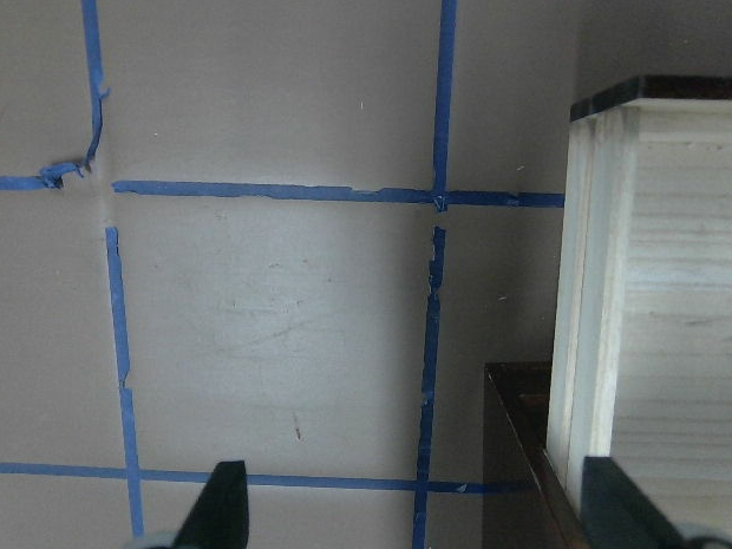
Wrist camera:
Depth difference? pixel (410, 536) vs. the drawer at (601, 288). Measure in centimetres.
22.5
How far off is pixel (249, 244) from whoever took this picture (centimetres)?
40.7
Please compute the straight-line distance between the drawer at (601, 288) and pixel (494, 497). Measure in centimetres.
22.4
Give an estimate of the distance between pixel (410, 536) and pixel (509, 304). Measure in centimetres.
21.9
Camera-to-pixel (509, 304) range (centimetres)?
41.1
